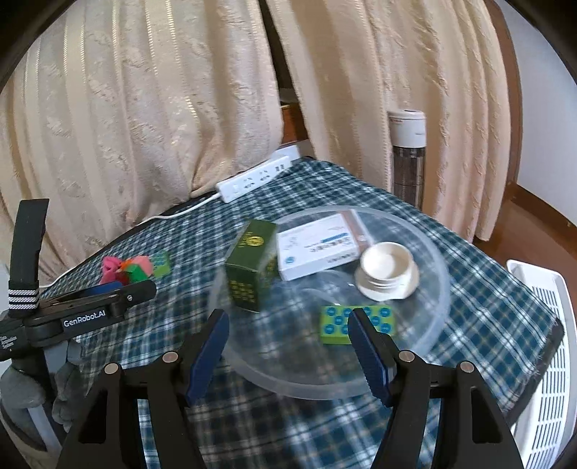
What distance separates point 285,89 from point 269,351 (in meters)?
0.619

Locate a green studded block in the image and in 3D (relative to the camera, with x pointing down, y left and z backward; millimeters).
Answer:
(335, 328), at (59, -36, -168)

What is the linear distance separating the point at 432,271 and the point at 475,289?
60 millimetres

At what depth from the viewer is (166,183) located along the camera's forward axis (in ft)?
1.444

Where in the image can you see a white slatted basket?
(560, 385)

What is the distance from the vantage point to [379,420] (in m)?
0.113

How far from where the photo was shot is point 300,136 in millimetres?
555

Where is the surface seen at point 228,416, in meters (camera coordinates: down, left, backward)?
(0.130, 0.049, -0.138)

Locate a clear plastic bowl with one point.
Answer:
[424, 346]

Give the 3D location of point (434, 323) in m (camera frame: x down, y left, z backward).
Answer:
(0.049, -0.102, -0.128)

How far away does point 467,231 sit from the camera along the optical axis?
3.124 feet

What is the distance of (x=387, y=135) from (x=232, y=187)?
15.06 inches

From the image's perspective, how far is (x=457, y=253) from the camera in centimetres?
20.3

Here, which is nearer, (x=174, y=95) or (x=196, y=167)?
(x=174, y=95)

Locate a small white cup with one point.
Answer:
(385, 274)

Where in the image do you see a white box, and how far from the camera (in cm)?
[316,249], 22.9 cm

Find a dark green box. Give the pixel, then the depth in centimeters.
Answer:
[248,266], 17.5 centimeters

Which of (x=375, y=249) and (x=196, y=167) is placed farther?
(x=196, y=167)

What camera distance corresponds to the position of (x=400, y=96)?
1.783 feet

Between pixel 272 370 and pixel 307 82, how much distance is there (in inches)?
23.39

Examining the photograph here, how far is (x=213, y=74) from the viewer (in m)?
0.369

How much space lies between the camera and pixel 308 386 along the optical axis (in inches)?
4.67

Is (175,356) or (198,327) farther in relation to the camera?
(198,327)
